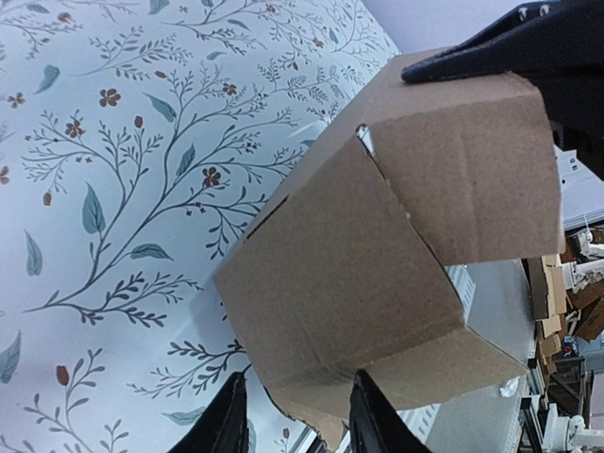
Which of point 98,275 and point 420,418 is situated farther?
point 420,418

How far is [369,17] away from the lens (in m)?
0.52

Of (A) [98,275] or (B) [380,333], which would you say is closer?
(B) [380,333]

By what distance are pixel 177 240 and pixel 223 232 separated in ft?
0.11

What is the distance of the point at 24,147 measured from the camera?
0.472 feet

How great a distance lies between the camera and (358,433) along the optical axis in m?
0.08

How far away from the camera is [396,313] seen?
8.6 cm

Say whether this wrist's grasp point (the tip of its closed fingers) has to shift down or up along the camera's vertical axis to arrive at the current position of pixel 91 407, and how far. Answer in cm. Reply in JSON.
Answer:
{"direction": "down", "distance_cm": 5.1}

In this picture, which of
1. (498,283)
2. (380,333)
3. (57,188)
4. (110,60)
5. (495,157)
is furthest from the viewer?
(498,283)

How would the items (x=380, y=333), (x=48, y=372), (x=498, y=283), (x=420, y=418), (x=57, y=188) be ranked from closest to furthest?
(x=380, y=333) → (x=48, y=372) → (x=57, y=188) → (x=420, y=418) → (x=498, y=283)

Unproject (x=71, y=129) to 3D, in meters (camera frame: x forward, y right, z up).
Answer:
(0.166, -0.147, 0.059)

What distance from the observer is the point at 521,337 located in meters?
0.58

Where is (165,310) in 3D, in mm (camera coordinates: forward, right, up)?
(179, -81, -54)

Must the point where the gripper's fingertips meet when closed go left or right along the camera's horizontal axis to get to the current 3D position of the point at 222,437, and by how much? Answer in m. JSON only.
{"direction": "left", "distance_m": 0.018}

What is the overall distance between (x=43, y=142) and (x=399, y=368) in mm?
224

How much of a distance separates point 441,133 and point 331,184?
0.109ft

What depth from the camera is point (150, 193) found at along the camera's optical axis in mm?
193

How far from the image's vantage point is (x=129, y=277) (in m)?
0.17

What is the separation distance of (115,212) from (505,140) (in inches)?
7.73

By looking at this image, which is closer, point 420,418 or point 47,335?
point 47,335

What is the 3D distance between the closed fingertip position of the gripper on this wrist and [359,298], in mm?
35

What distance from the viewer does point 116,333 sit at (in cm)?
15.6

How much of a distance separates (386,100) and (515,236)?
56 millimetres

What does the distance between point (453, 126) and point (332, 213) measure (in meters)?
0.04

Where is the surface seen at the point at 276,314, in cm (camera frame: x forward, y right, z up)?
(12.0, -0.9, -3.6)

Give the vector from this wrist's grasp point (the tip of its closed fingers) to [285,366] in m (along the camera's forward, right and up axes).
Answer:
(0.032, -0.006, -0.008)

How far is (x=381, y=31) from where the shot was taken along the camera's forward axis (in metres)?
0.53
